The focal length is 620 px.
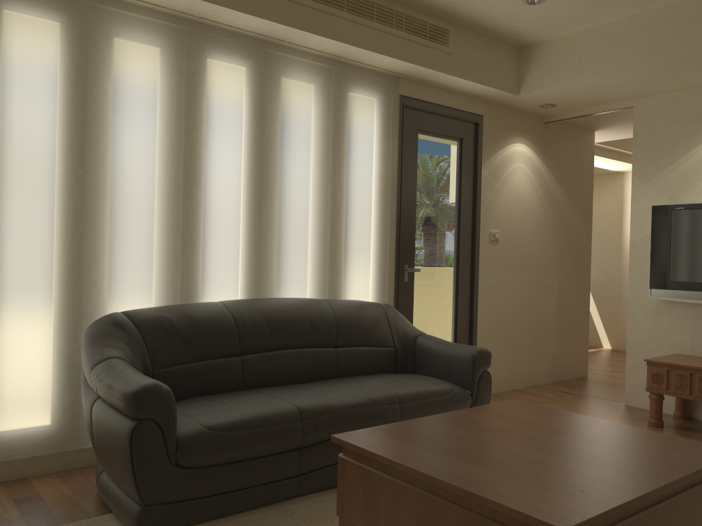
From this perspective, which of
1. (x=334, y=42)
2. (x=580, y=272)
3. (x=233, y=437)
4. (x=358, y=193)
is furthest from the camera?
(x=580, y=272)

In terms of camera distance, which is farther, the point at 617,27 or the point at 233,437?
the point at 617,27

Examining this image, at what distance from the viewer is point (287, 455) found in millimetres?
2979

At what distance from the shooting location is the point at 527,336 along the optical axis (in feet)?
19.3

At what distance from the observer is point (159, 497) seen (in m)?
2.59

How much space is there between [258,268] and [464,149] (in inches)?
89.5

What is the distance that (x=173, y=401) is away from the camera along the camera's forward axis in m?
2.61

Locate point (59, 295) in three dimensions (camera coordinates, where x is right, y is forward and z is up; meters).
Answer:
(-1.55, 3.28, -0.17)

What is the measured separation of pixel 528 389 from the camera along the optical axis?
5768 mm

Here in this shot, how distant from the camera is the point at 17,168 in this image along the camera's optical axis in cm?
314

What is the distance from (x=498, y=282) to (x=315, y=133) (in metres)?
2.32

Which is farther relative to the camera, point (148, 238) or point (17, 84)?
point (148, 238)

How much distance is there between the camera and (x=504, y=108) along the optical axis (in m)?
5.59

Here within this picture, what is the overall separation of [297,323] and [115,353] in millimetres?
1094

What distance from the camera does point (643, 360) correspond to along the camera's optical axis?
5.15 metres

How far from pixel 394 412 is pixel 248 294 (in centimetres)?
125

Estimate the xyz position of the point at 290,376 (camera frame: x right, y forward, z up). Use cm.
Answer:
(-36, 365, -67)

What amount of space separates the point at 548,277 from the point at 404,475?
432 centimetres

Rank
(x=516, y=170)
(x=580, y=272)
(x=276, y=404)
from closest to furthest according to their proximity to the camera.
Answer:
(x=276, y=404) → (x=516, y=170) → (x=580, y=272)

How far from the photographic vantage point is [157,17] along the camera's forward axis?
3572 mm

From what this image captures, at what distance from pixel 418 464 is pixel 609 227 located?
762 centimetres

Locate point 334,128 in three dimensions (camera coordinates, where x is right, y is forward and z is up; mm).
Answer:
(-116, 4379, 956)
